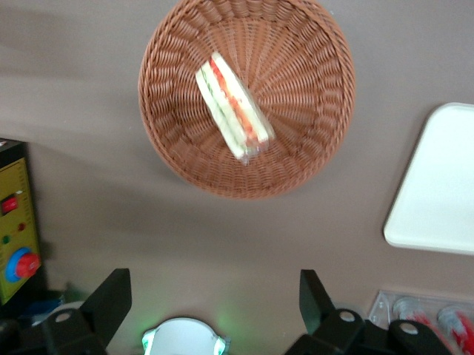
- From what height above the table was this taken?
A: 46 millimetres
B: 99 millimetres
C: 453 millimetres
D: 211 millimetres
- C
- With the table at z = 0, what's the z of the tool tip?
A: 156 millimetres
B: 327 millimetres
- B
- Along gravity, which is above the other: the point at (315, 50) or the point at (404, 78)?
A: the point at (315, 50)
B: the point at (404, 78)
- A
